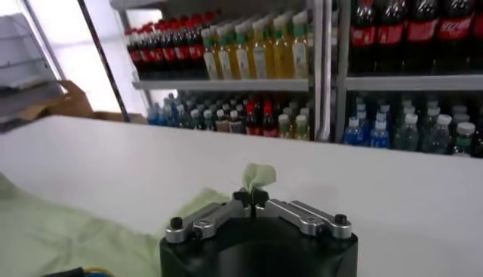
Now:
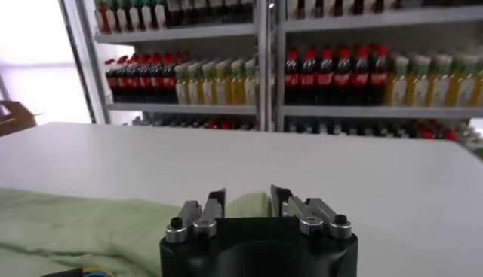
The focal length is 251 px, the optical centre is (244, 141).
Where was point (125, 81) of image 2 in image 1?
[148, 54]
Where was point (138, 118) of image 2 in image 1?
[171, 96]
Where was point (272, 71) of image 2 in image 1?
[332, 25]
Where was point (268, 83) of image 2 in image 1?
[326, 45]
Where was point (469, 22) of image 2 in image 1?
out of view
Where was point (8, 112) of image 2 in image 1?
[66, 91]
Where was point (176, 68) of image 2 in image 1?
[203, 33]
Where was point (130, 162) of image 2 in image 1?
[88, 206]
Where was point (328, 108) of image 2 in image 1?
[424, 79]
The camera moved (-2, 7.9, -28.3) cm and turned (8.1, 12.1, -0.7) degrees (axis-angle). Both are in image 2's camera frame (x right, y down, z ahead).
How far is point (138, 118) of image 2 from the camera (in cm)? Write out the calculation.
In image 1: (171, 96)
Lens distortion: small
With the camera's turn undone = (171, 96) rotated by (-8.1, -12.1, 0.7) degrees = (111, 128)
Parallax in x = 111 − 138 = -27 px
Pixels from centre = 111 − 244 = -133 px
Depth = (focal length × move right − pixels from centre × move ahead) / parallax = (251 × (-2) − (-133) × (-28.3)) / (-27) = (-502 − 3763.9) / (-27) = -4265.9 / (-27) = 158.0 cm
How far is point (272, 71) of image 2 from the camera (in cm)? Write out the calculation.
In image 1: (332, 25)
Lens distortion: small
With the camera's turn undone = (332, 25) rotated by (-8.1, -12.1, 0.7) degrees = (274, 71)
Parallax in x = 274 − 272 = 2 px, too small to triangulate
Depth ≈ 102.9 cm
